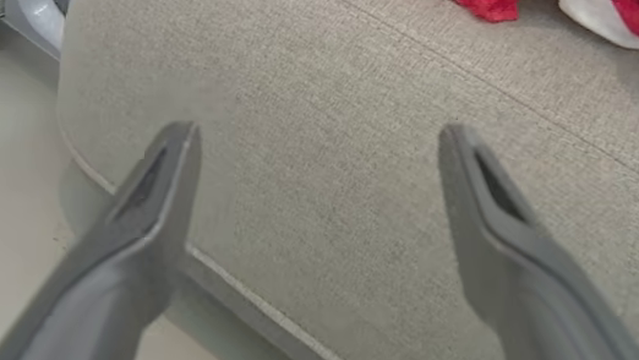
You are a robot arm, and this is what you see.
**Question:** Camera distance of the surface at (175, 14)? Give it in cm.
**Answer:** The surface at (175, 14) sits about 35.6 cm away.

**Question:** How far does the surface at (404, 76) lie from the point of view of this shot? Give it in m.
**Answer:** The surface at (404, 76) sits about 0.313 m away.

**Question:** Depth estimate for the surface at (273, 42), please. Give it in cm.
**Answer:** That's 33.5 cm.

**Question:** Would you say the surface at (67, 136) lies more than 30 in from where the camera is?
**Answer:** no

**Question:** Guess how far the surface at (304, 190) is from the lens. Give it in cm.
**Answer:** 35.3 cm, roughly.

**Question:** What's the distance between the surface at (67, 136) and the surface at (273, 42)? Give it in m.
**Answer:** I'd say 0.223 m.

